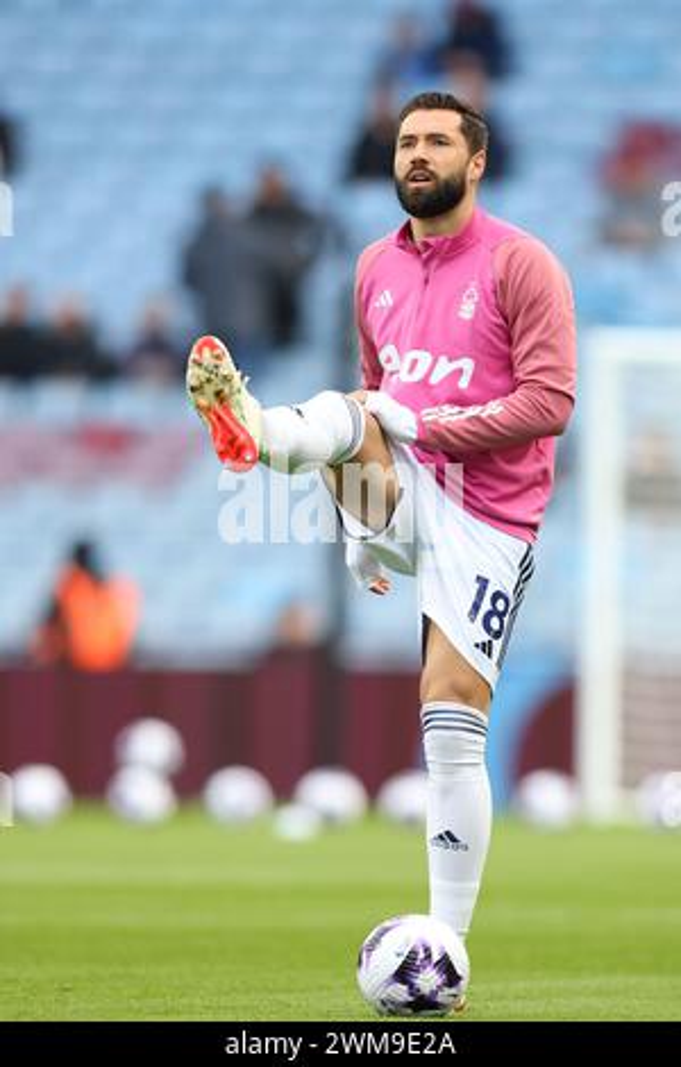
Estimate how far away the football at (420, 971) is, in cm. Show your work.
Opposite edges: (356, 964), (469, 964)
Physical size: about 27.4 cm
Size in the image = 469 - 356 = 113 px
Focal length: about 2660 px
Depth = focal length * physical size / size in the image = 2660 * 27.4 / 113 = 645.0 cm
